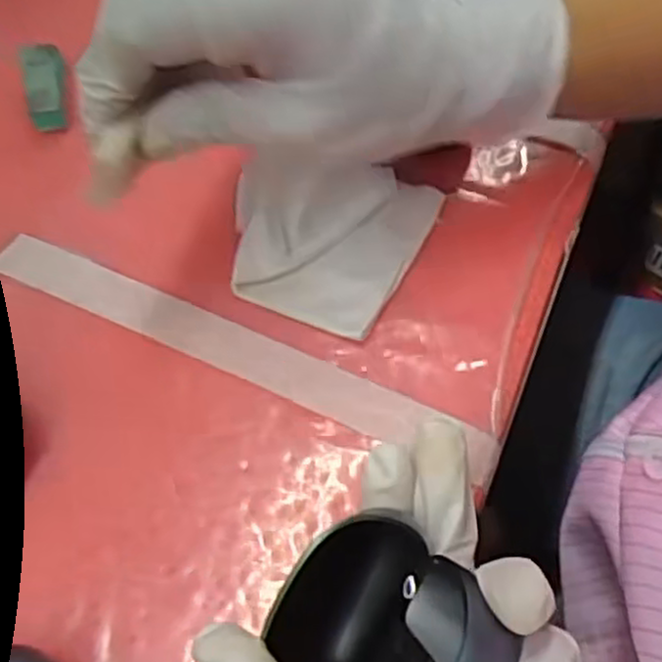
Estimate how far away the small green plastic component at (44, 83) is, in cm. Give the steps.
Opposite edges: (39, 43), (50, 133)
Physical span ≈ 3.9 cm
Span in pixels = √((50 - 39)² + (133 - 43)²) = 91 px
Focal length ≈ 760 px
Depth = focal length · physical span / span in pixels = 760 · 3.9 / 91 = 32.6 cm
